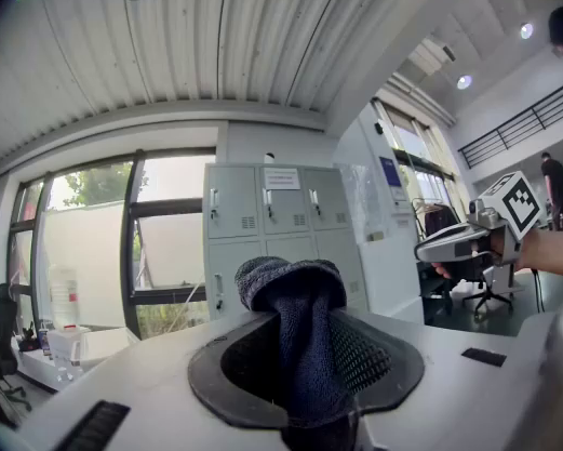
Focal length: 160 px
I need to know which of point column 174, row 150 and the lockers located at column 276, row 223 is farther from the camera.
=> Point column 174, row 150.
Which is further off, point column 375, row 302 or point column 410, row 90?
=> Point column 410, row 90.
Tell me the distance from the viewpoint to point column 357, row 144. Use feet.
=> Roughly 6.3 feet.
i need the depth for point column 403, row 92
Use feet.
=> Roughly 9.6 feet.
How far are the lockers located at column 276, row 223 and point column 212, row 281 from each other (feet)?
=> Roughly 1.5 feet.
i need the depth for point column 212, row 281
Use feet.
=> Roughly 2.5 feet.
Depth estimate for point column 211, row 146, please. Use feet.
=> Roughly 5.8 feet.
